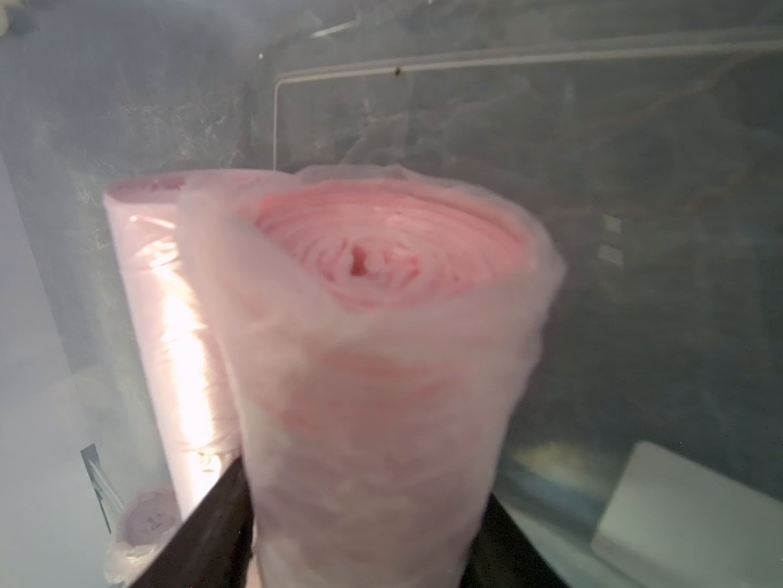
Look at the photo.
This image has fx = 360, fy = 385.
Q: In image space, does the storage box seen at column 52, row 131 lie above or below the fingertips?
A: Above.
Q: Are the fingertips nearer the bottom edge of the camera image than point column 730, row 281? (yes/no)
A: Yes.
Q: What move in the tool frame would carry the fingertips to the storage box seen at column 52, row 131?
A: Left by 177 millimeters, then up by 65 millimeters, then forward by 165 millimeters.
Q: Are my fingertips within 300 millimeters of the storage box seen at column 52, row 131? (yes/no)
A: Yes.
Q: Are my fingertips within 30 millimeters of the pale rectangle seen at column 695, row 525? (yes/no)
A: No.
